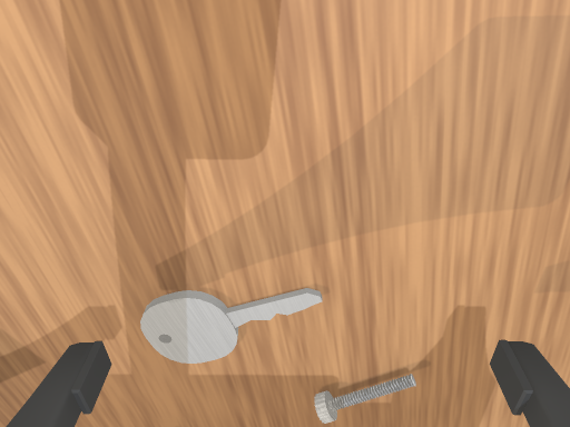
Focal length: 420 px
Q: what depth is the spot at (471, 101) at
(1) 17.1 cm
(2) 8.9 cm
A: 2
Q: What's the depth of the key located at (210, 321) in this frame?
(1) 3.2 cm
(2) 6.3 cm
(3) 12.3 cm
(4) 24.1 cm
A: 3
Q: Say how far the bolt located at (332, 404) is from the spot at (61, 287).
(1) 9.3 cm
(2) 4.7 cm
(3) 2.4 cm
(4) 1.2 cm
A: 1
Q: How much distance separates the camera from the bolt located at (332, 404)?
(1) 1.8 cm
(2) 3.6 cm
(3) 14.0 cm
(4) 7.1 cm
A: 3
